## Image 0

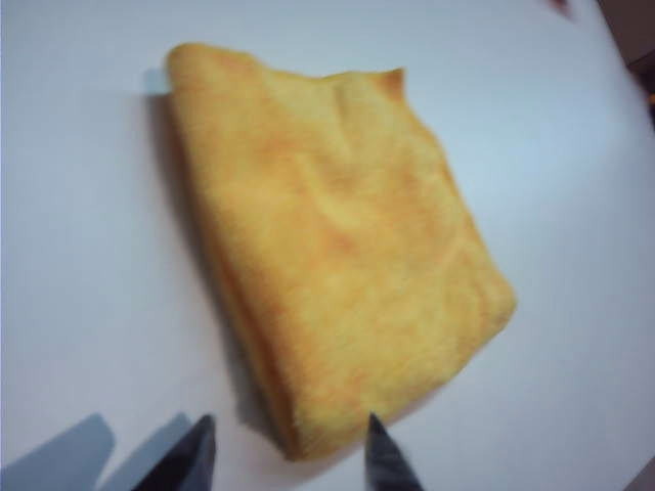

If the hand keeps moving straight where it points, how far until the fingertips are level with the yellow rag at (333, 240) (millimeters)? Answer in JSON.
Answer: {"answer_mm": 105}
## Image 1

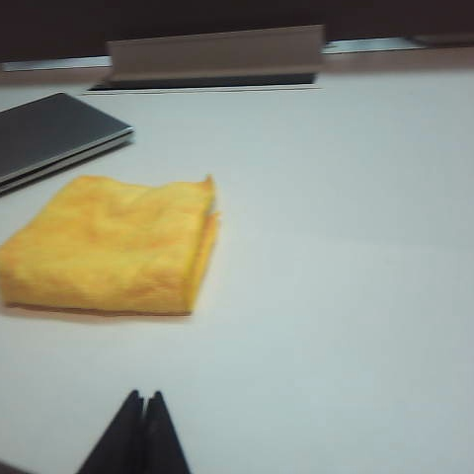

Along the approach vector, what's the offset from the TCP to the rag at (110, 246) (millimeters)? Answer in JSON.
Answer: {"answer_mm": 227}
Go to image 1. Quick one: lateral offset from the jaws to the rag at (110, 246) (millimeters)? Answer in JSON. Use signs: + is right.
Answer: {"right_mm": -57}
